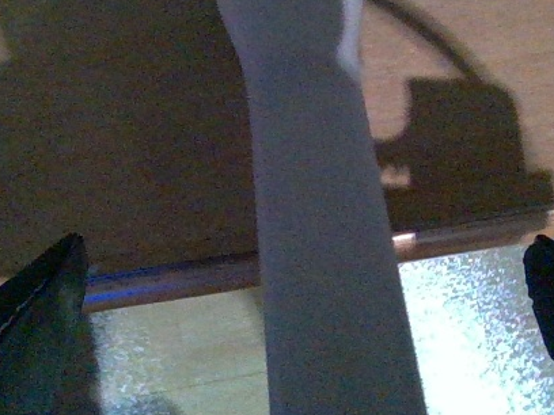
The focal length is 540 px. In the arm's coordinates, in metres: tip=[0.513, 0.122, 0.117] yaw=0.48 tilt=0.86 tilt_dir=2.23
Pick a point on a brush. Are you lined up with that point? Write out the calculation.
Brush: at (299, 75)
Where the gripper would land if lowered vertically: (299, 256)
Error right in the image ~ 0.001 m
Error up in the image ~ 0.037 m
Image right, in the arm's axes = (cos(yaw), sin(yaw)) = (cos(0.48), sin(0.48)) = (0.887, 0.462)
Image up, in the arm's axes = (-sin(yaw), cos(yaw)) = (-0.462, 0.887)
Move = error right * image right + error up * image up = 0.001 * (0.887, 0.462) + 0.037 * (-0.462, 0.887) = (-0.016, 0.033) m
Goal = tip + move = (0.513, 0.122) + (-0.016, 0.033) = (0.497, 0.155) m
Distance to move = sqrt((-0.016)**2 + 0.033**2) = 0.037 m
Lined up (within 0.02 m)? 0.037 >= 0.02, so no
